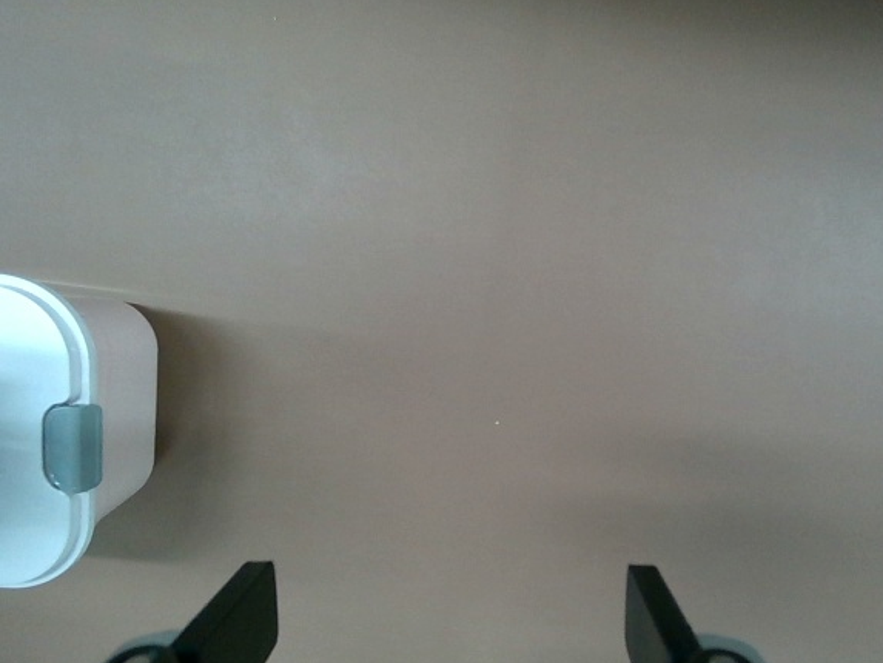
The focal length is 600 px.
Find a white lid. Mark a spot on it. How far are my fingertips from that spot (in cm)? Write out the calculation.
Where the fingertips would meet: pixel (457, 580), depth ≈ 16.4 cm
White lid: pixel (50, 413), depth ≈ 42.3 cm
Ahead = object depth − fingertip depth = 42.3 − 16.4 = 25.9 cm
Right of the fingertips ≈ -30.9 cm
Down from the fingertips ≈ -2.3 cm
Total distance = √(ahead² + right² + down²) = √(25.9² + (-30.9)² + (-2.3)²) = 40.4 cm
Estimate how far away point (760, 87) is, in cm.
53.7
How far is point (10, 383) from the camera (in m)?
0.421
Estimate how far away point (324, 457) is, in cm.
58.5
